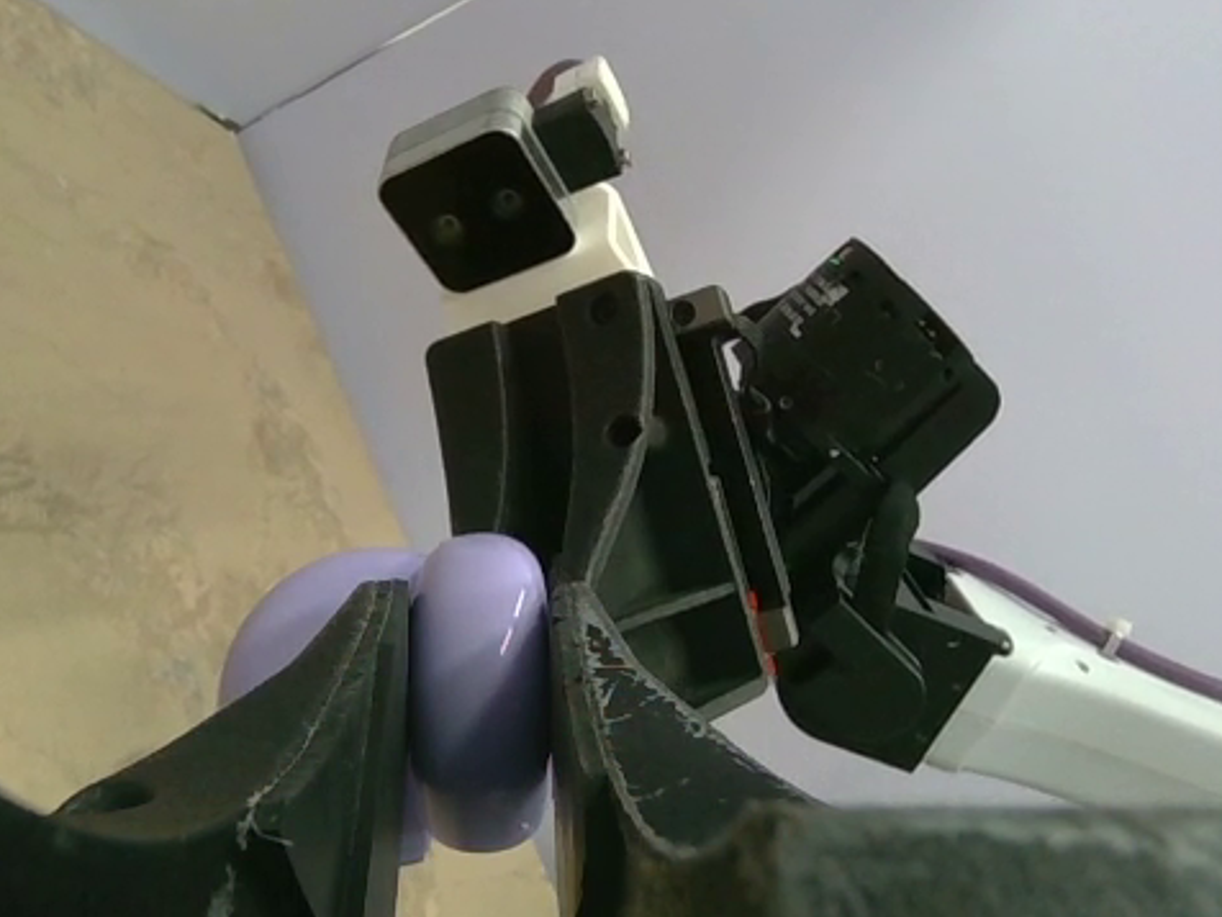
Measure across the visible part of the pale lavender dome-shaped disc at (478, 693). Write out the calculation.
Actual size ≈ 4.4 cm
Opposite edges: (478, 535), (478, 851)
Apparent size = 851 - 535 = 316 px
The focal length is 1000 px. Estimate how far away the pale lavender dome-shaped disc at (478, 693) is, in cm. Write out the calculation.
Depth = focal length × actual size / apparent size = 1000 × 4.4 / 316 = 13.9 cm
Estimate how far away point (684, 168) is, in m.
0.80
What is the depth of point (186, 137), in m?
0.74
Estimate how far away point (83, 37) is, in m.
0.65
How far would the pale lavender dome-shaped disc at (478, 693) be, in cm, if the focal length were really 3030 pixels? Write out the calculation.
Depth = focal length × actual size / apparent size = 3030 × 4.4 / 316 = 42.2 cm
